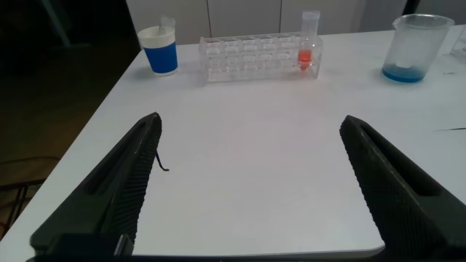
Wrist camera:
Prompt: The length of the blue-and-white paper cup at column 157, row 44 is what? No need to be exact.
Response: ~0.11 meters

Prompt: I want to know how far the blue-and-white paper cup at column 157, row 44 is from the camera. No need to be exact.
Response: ~0.48 meters

Prompt: Quick one: is the blue-and-white paper cup at column 157, row 44 under 0.13 meters wide? Yes or no?
Response: yes

